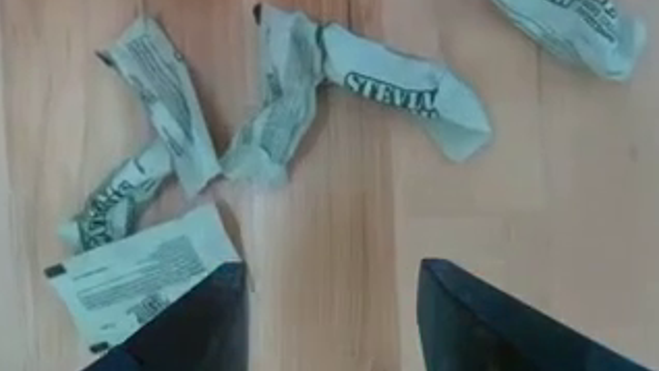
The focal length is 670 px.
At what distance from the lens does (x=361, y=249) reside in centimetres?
20.8

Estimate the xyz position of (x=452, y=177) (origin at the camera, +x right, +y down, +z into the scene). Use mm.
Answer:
(36, -3, 204)

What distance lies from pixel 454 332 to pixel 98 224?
151 millimetres

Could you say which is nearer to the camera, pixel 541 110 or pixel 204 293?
pixel 204 293

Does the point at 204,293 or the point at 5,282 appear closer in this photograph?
the point at 204,293

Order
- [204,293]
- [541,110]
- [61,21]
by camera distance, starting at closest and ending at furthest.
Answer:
[204,293], [541,110], [61,21]

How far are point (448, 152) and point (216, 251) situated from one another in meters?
0.077

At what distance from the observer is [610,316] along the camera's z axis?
0.653 feet

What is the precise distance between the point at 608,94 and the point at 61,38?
17.4 centimetres

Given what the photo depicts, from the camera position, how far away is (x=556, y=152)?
0.200m

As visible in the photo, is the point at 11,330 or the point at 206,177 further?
the point at 11,330

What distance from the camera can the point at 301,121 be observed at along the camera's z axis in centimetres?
19.8

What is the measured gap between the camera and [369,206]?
208 mm

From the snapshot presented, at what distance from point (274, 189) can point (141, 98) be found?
0.165 ft

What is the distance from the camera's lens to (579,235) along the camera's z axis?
7.85 inches

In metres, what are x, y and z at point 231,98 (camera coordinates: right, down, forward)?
(-0.032, -0.028, 0.213)

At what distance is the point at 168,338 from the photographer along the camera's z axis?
2.93 inches

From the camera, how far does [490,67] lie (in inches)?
7.94

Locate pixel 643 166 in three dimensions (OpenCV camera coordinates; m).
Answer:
(0.088, -0.005, 0.197)

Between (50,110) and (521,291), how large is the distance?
16.2cm

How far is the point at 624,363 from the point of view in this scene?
7.3 centimetres

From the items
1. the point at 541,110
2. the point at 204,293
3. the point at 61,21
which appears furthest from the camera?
the point at 61,21

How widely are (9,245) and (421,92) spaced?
14.9 centimetres
